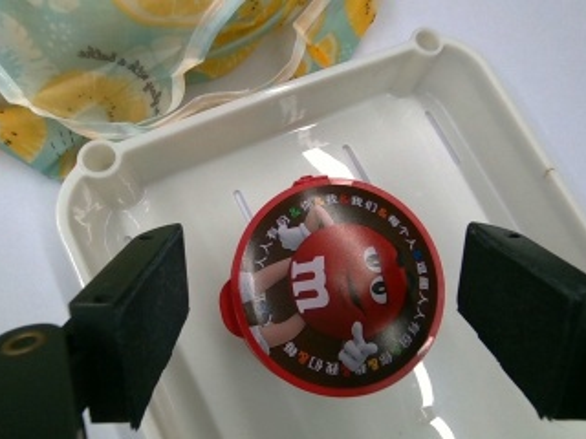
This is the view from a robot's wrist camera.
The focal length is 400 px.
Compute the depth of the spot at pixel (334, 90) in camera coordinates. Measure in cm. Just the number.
19.9
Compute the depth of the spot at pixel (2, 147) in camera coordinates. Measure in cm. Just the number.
17.2
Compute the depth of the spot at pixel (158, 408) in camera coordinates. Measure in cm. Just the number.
16.3
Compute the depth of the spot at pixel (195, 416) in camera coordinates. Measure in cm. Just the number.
17.1
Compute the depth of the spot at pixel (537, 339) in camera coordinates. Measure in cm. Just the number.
7.4
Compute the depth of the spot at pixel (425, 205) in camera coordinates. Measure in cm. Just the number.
21.6
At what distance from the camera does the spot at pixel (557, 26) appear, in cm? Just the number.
27.4
